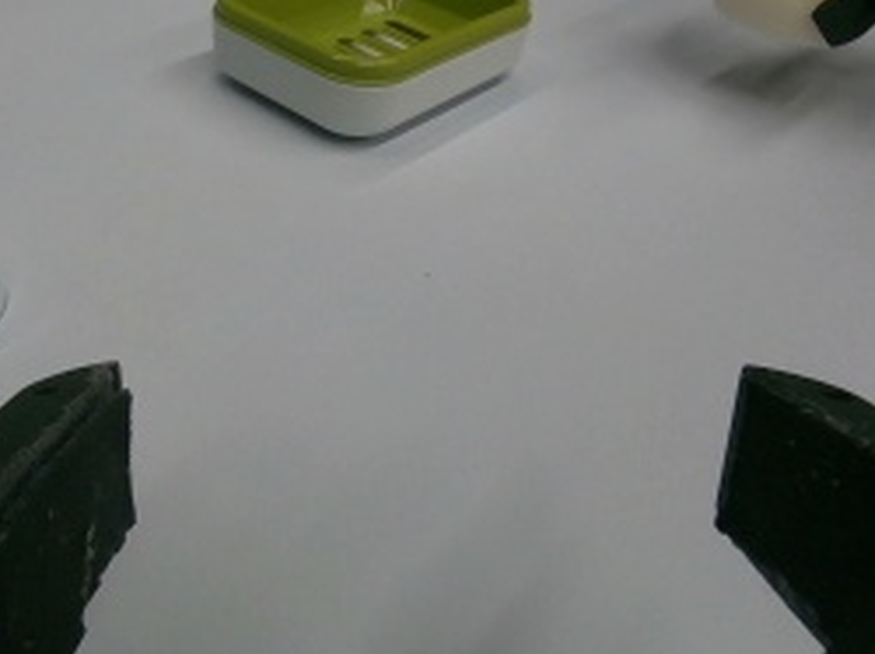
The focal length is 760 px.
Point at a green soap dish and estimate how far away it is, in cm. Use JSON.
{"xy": [369, 33], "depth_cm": 36.7}
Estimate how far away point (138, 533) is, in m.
0.180
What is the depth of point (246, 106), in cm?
32.3
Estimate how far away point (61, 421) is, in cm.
7.9
